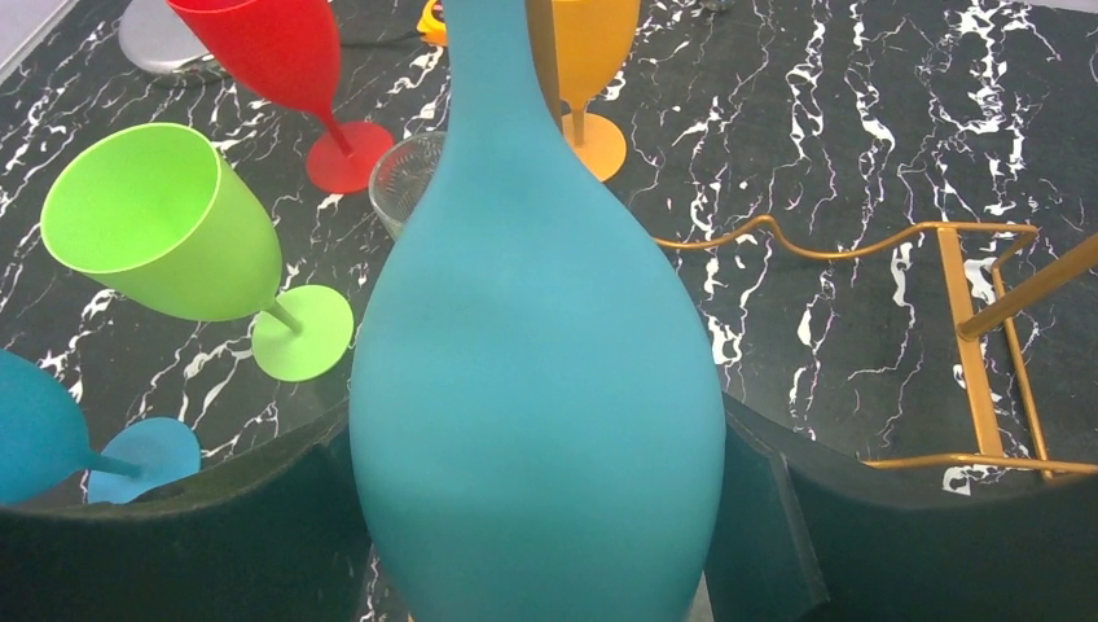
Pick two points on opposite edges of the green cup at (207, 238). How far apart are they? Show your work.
Real span ≈ 18.1 cm
Opposite edges: (69, 165), (352, 316)
Apparent span = √((352 − 69)² + (316 − 165)²) = 321 px
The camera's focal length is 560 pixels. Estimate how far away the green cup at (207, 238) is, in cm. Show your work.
Depth = focal length × real span / apparent span = 560 × 18.1 / 321 = 31.6 cm
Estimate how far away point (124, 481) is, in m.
0.367
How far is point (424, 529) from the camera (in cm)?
8.5
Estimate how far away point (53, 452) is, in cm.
26.7
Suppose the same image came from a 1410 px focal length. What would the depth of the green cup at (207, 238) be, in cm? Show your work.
Depth = focal length × real span / apparent span = 1410 × 18.1 / 321 = 79.5 cm
